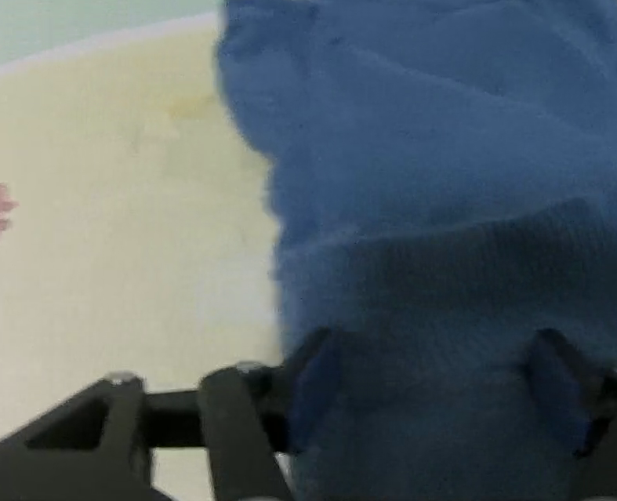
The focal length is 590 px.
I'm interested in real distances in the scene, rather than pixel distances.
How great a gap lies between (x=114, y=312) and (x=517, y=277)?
155 millimetres

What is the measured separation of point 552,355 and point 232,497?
84mm

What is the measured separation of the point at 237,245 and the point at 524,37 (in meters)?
0.166

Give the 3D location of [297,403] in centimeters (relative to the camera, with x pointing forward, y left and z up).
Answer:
(10.8, 0.3, -2.9)

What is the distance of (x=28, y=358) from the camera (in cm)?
22.1

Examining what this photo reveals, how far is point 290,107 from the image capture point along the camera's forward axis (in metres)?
0.242

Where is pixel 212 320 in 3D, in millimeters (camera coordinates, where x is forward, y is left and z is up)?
(220, 37, -26)

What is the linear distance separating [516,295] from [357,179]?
71 mm

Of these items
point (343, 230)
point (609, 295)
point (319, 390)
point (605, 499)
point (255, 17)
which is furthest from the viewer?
point (255, 17)

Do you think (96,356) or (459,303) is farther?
(96,356)

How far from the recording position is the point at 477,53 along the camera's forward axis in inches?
10.45

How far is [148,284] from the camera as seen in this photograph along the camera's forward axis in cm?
23.3

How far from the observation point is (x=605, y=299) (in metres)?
0.164

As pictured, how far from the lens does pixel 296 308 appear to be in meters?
0.187

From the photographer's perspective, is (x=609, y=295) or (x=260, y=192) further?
(x=260, y=192)

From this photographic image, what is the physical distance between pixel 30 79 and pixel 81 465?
0.322 m

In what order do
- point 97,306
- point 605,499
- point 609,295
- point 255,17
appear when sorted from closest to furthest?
point 605,499, point 609,295, point 97,306, point 255,17

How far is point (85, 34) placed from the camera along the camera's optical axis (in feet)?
1.134

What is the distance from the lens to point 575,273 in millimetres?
168

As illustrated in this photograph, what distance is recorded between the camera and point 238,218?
0.806 feet

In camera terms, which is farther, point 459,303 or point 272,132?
point 272,132

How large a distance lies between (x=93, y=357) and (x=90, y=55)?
20.1 cm

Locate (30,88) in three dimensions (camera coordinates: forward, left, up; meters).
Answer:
(0.321, 0.174, 0.092)
